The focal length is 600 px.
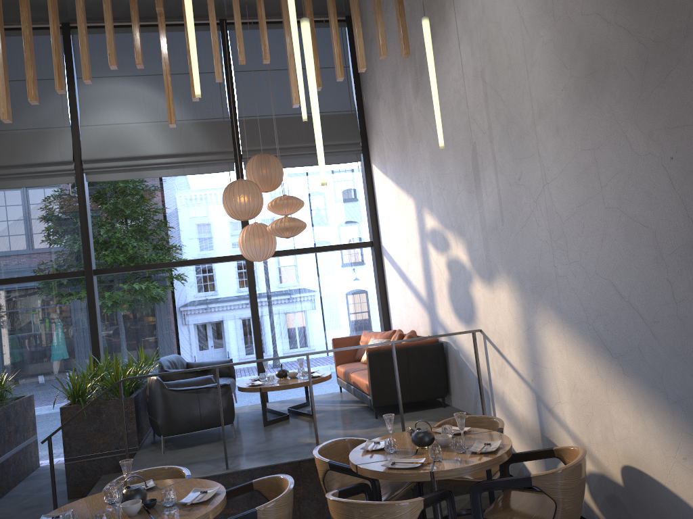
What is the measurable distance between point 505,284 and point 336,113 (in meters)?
4.62

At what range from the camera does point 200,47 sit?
27.4 feet

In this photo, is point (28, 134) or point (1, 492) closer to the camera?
point (1, 492)

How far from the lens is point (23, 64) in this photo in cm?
788

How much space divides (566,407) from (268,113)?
5888 millimetres

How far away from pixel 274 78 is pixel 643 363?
21.7 ft

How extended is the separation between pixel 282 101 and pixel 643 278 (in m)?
6.27

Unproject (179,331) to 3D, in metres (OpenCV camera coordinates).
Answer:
(-2.27, 0.98, 8.14)

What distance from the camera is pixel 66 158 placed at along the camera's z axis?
7812 millimetres

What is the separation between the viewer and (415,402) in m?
6.84

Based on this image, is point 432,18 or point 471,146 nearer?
point 471,146

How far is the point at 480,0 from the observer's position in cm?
477

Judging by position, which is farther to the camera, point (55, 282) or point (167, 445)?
point (55, 282)

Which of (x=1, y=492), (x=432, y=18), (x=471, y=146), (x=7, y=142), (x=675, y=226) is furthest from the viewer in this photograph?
(x=7, y=142)

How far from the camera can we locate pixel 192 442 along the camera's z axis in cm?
611

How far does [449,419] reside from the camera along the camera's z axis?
16.0 feet

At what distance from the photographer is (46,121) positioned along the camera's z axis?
7.86 metres

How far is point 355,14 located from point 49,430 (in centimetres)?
632

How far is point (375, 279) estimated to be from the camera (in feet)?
28.5

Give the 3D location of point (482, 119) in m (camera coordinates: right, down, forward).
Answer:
(1.12, -1.16, 4.97)

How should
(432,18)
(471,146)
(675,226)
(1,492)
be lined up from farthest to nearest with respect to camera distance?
(1,492) → (432,18) → (471,146) → (675,226)

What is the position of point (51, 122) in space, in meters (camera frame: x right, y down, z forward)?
(-3.87, -1.80, 7.87)

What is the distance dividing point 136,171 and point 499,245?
17.2ft
